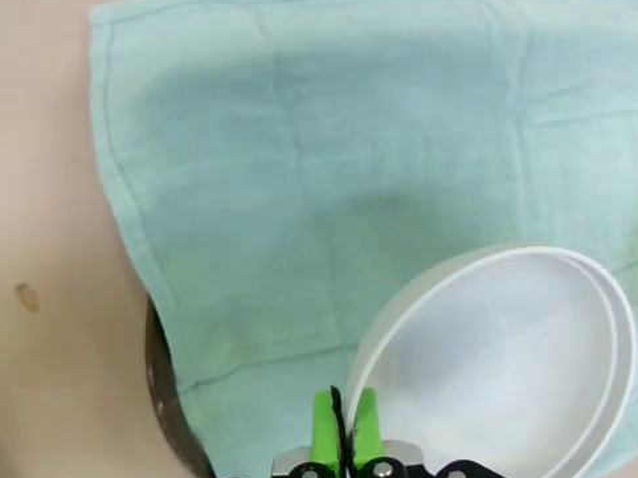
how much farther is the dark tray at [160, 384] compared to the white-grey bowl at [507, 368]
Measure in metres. The gap is 0.052 m.
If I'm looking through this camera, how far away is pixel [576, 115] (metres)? The camera is 0.262 m from pixel [576, 115].
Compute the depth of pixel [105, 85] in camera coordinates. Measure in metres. Its depth is about 0.191 m.
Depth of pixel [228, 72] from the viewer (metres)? Looks like 0.205 m.
